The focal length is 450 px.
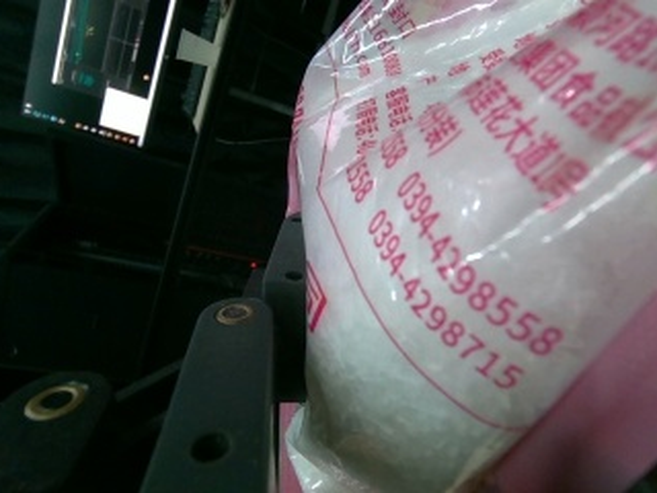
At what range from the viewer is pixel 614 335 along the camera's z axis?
0.179 feet

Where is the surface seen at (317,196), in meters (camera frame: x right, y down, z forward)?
(-0.002, -0.010, 0.089)

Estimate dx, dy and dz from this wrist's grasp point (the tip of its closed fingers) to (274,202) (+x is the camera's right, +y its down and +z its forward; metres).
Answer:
(-0.211, -0.160, 1.571)

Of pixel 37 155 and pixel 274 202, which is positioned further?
pixel 37 155

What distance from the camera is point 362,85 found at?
0.339 ft

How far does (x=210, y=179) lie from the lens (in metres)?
1.543

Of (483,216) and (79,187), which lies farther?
(79,187)

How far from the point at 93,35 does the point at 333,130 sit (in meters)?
1.708

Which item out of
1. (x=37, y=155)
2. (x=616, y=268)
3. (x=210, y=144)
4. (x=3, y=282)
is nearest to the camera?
(x=616, y=268)

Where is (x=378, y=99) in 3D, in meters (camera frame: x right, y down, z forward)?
(0.011, -0.032, 0.096)

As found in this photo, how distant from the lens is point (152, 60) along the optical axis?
1.531 meters

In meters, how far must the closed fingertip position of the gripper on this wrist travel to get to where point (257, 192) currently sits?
1.536

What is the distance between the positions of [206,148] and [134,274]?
3.440 feet

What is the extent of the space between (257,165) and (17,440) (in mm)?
2089

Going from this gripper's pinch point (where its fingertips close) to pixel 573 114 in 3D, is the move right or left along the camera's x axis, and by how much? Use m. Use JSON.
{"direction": "right", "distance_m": 0.020}

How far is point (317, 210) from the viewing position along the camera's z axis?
87mm

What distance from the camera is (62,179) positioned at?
5.775ft

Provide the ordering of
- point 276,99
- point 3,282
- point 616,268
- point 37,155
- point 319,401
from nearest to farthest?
point 616,268 → point 319,401 → point 3,282 → point 276,99 → point 37,155

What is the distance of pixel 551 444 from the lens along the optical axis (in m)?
0.061

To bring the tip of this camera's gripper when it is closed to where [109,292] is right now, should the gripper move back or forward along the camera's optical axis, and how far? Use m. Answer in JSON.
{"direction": "forward", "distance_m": 1.372}

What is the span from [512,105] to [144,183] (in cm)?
187.3

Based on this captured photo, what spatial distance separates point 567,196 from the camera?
0.053 meters

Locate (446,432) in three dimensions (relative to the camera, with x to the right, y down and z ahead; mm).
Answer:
(18, 28, 66)

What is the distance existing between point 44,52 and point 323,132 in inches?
69.06

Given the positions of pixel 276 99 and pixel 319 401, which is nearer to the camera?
pixel 319 401

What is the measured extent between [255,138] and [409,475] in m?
1.844

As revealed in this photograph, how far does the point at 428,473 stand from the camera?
7.0 centimetres
